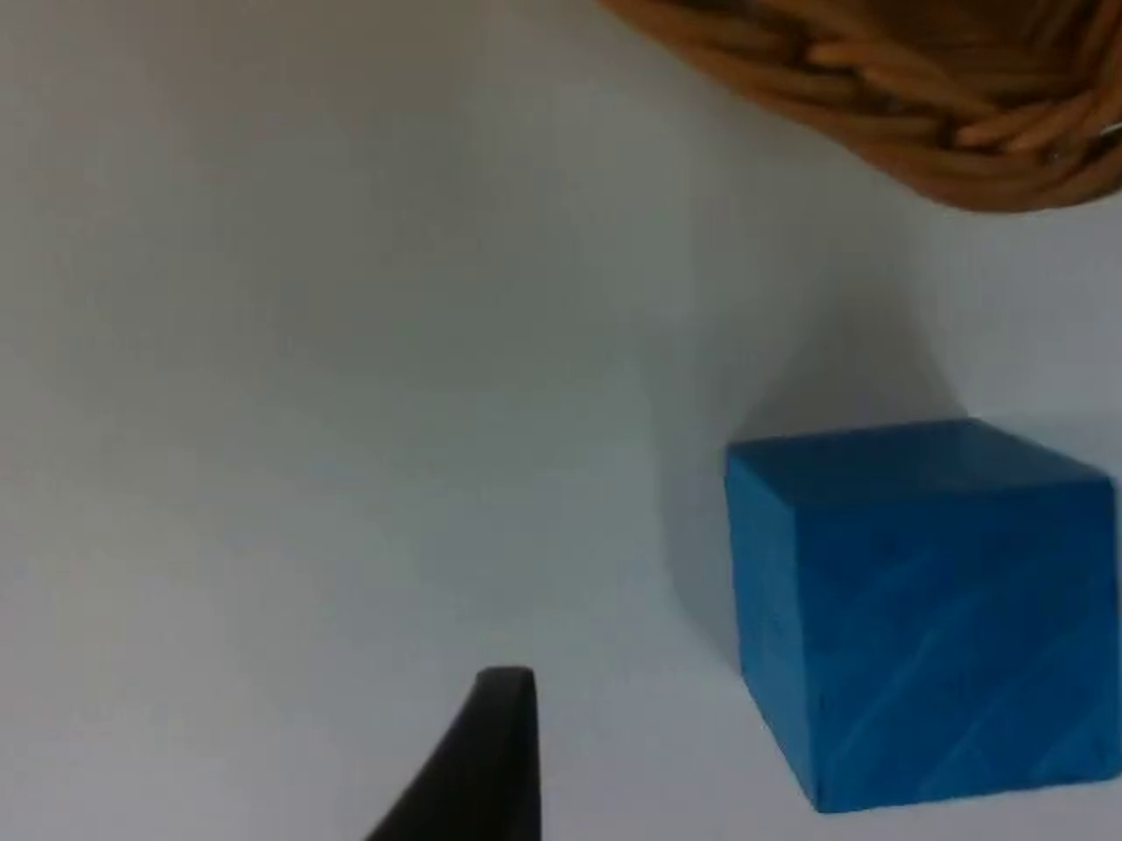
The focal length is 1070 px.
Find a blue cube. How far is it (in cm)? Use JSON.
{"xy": [924, 577], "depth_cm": 15.5}
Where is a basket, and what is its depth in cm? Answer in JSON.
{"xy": [984, 104], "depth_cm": 13.5}
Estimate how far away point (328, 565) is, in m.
0.201
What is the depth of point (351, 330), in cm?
19.3
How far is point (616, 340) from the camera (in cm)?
19.5
